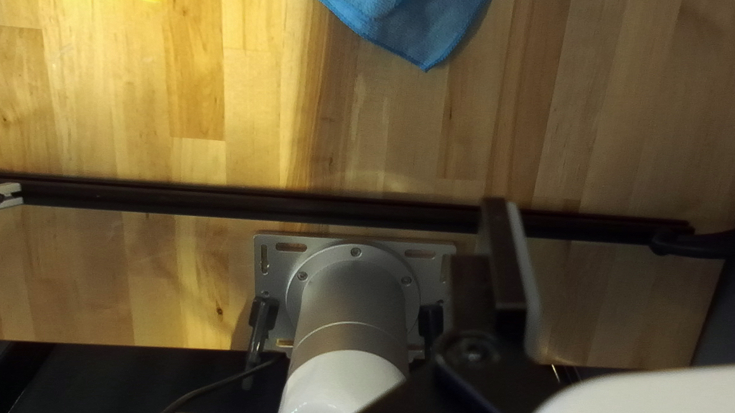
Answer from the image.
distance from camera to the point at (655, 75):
0.56 metres.
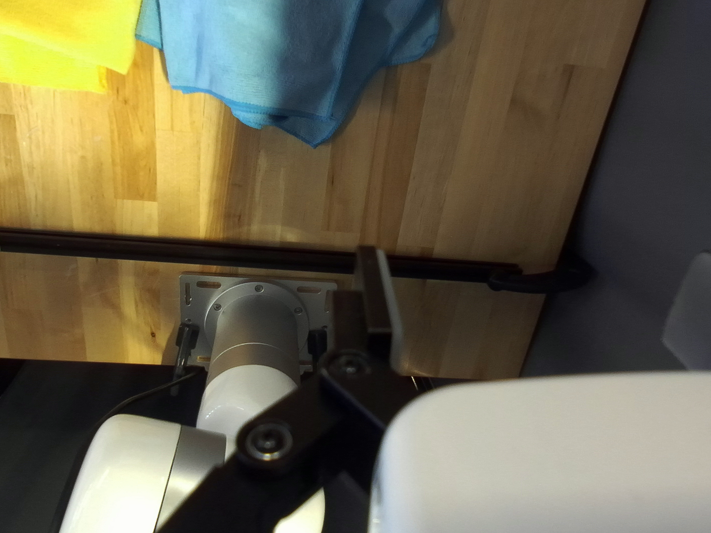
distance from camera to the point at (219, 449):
0.36 metres.
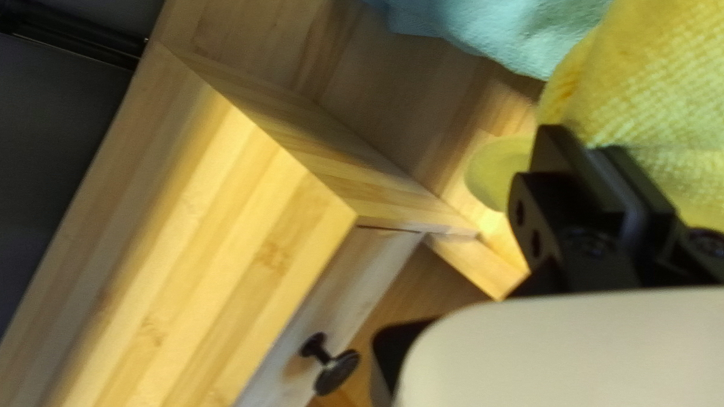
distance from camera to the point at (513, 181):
0.15 metres.
